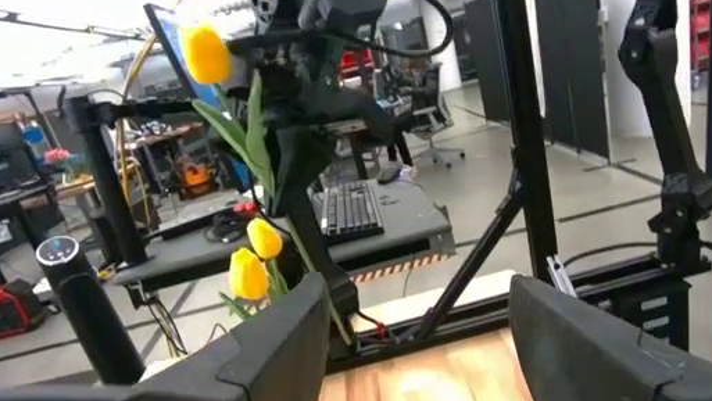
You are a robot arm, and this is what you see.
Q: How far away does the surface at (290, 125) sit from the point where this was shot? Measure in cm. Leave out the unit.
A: 40.8
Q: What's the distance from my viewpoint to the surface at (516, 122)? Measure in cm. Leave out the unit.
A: 64.4
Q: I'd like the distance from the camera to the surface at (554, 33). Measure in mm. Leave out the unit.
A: 3956
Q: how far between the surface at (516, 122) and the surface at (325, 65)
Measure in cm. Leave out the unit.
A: 34.3
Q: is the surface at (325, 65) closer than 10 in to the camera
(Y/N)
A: N
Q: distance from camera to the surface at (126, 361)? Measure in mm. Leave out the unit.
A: 1567
